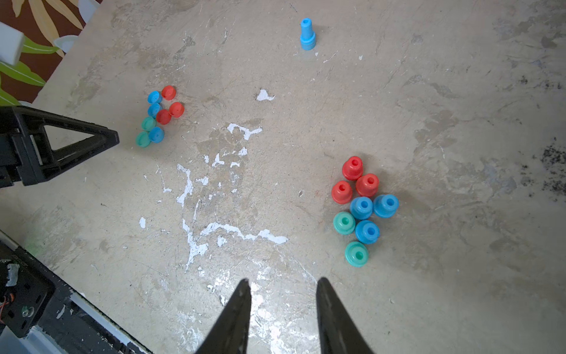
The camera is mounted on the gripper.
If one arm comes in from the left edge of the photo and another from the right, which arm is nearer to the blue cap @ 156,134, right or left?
left
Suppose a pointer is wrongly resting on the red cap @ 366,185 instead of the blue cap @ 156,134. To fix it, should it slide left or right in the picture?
left
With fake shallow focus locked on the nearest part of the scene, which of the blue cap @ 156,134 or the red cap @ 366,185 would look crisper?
the red cap
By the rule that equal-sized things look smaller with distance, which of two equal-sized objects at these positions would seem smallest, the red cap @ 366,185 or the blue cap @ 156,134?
the blue cap
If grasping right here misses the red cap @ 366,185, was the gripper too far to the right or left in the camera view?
left
